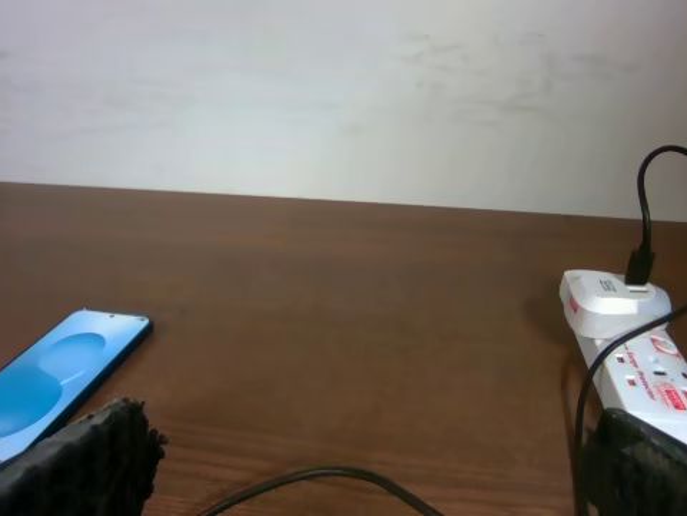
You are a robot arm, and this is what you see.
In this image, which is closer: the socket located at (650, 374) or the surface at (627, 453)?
The surface at (627, 453)

